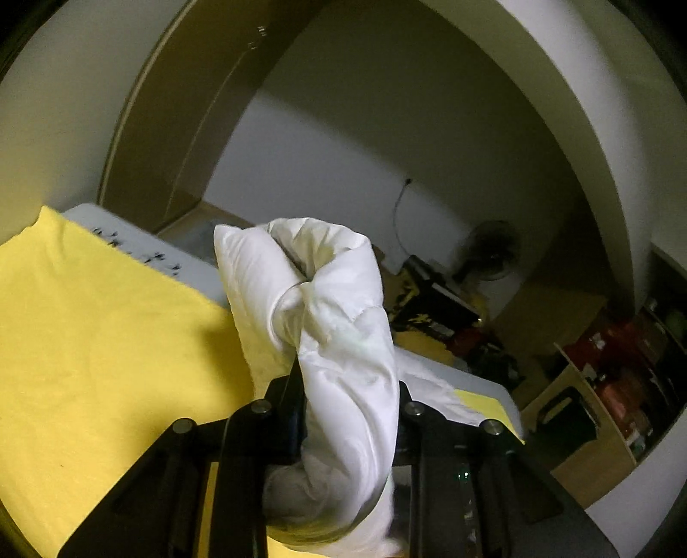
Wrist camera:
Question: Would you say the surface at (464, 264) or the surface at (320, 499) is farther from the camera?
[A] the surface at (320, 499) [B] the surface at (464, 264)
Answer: [B] the surface at (464, 264)

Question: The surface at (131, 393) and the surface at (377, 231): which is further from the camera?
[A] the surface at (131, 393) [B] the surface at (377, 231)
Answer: [B] the surface at (377, 231)

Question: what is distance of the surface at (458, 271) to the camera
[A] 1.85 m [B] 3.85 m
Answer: [A] 1.85 m

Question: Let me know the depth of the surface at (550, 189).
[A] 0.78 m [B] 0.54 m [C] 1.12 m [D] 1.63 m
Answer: [D] 1.63 m

